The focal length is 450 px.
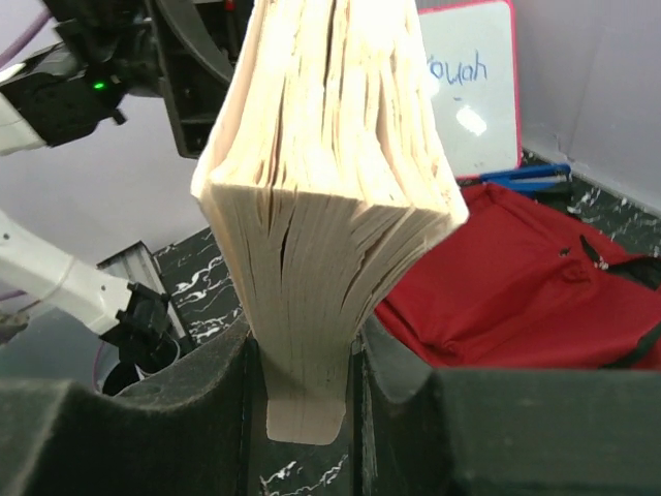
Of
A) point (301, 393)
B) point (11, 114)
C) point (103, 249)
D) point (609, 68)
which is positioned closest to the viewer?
point (301, 393)

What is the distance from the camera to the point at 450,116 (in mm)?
796

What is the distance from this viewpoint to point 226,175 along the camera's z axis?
0.234 ft

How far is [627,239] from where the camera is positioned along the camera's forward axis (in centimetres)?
67.4

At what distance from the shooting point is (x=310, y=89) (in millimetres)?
84

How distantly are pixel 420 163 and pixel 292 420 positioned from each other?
0.286ft

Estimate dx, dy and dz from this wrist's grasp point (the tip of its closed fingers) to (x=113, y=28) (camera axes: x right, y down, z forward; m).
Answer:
(-0.146, -0.174, 0.165)

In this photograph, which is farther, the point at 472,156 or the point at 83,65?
the point at 472,156

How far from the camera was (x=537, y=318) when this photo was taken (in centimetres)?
56.3

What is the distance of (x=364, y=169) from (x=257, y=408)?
62 mm

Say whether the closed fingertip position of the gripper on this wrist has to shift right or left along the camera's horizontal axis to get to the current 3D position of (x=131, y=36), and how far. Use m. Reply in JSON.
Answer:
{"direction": "left", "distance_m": 0.135}

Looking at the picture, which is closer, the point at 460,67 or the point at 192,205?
the point at 460,67

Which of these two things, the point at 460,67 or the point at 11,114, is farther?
the point at 460,67

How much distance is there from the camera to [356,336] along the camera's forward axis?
0.332 feet

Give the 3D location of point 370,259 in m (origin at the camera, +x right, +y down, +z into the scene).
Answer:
(0.007, 0.002, 0.083)

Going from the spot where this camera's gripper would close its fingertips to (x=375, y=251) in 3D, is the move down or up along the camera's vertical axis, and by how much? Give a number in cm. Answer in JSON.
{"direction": "up", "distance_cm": 1.9}

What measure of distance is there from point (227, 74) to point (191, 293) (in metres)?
0.594

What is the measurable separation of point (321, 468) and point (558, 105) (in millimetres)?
712

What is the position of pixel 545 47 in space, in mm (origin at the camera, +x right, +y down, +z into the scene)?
(366, -341, 756)

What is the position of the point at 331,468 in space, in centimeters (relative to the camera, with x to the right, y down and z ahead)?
(0.1, 26.6, 53.6)

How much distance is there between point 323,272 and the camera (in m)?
0.085

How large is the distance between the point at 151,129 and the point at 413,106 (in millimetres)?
805

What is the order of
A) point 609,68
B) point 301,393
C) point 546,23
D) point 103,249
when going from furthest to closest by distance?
point 103,249
point 546,23
point 609,68
point 301,393

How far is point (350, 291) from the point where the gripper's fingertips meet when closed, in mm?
62

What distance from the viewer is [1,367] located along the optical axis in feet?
2.505

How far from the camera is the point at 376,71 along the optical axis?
89 millimetres

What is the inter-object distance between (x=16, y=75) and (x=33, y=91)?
0.078 ft
